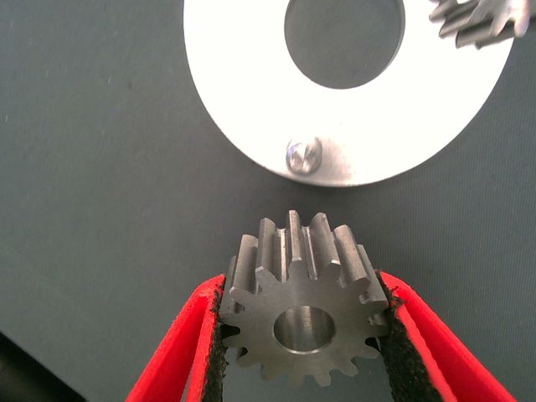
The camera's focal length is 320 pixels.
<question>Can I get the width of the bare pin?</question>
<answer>About 1.7 cm</answer>
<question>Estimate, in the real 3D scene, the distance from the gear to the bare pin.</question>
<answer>About 8.4 cm</answer>
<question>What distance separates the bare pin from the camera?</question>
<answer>About 15.2 cm</answer>
